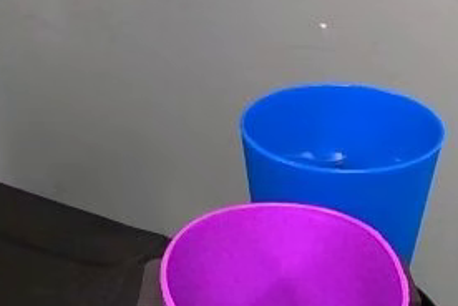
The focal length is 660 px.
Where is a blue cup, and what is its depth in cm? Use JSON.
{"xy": [352, 150], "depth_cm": 23.0}
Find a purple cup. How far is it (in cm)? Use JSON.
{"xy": [286, 296], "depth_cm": 16.0}
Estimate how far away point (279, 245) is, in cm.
15.7
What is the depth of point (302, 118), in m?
0.23
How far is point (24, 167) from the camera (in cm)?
98.9
